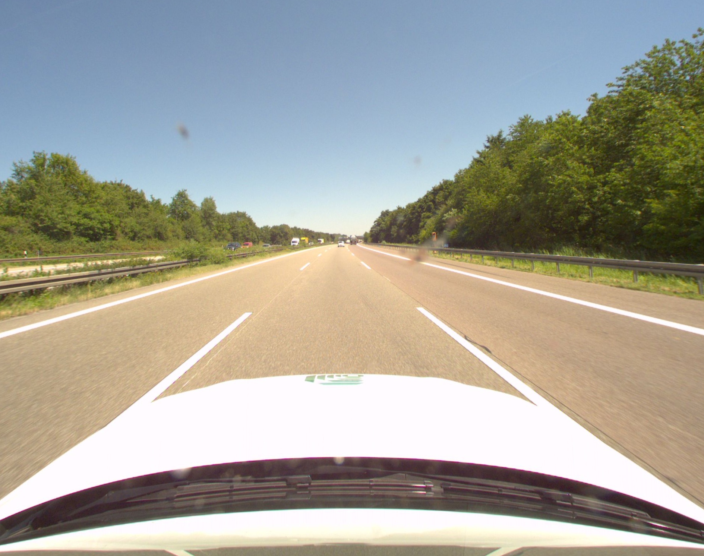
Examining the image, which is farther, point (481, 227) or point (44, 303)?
point (481, 227)

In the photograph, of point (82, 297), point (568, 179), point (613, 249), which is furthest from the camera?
point (568, 179)

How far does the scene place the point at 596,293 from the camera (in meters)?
10.3

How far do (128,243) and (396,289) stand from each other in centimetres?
5426

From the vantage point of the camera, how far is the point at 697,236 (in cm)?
1377

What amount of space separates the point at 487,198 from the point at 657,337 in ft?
95.8

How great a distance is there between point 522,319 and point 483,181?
30708 millimetres

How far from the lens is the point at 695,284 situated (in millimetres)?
12145

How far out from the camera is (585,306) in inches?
332

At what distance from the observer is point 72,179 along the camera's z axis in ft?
146

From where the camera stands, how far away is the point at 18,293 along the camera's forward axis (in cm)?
897

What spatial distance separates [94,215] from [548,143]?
50585 millimetres

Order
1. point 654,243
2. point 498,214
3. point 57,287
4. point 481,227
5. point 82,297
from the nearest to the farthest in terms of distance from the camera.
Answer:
1. point 82,297
2. point 57,287
3. point 654,243
4. point 498,214
5. point 481,227

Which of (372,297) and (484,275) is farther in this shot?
(484,275)

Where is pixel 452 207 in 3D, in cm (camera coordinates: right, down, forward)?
(1531, -1091, 5595)

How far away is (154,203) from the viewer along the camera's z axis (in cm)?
7119

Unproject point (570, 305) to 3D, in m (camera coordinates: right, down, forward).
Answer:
(4.82, 0.56, 8.51)

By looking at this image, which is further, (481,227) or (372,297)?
(481,227)

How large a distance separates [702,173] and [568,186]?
5.41 m

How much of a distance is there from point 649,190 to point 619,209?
1873 millimetres

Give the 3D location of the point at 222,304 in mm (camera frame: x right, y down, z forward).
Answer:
(-3206, 623, 8788)

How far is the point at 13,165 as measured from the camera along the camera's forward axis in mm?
36646

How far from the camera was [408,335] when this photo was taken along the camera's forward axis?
234 inches
